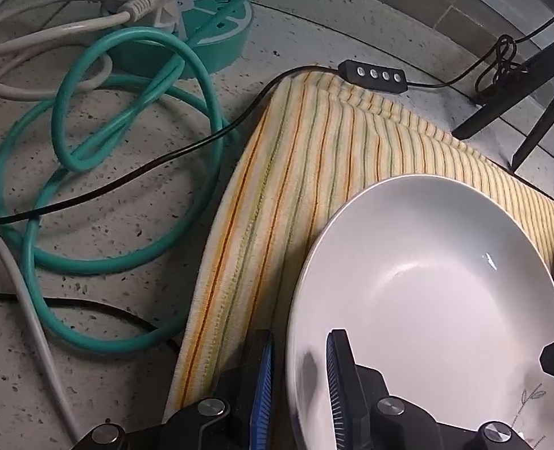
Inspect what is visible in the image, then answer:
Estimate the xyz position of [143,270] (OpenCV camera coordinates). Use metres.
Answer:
(-0.065, 0.021, 0.161)

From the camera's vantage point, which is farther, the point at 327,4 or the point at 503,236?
the point at 327,4

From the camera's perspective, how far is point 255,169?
0.509 ft

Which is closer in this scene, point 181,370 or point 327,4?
point 181,370

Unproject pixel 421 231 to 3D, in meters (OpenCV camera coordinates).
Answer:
(0.071, 0.003, 0.163)

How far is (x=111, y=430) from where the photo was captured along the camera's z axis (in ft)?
0.213

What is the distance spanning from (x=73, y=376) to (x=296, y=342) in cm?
10.6

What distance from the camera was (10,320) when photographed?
128mm

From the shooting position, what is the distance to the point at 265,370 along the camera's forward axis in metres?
0.095

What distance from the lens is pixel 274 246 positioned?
144 mm

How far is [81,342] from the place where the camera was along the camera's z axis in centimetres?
12.8

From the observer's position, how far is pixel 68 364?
13.0 centimetres

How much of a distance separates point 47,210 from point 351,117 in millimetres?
174

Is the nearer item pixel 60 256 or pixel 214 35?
pixel 60 256

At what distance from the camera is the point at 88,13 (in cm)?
22.8

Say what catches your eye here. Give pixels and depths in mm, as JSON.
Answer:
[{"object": "white plate", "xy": [427, 304], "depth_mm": 156}, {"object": "round teal power strip", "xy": [193, 20], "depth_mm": 209}, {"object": "yellow striped cloth", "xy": [307, 168], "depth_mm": 169}]

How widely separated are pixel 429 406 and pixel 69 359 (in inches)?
6.62
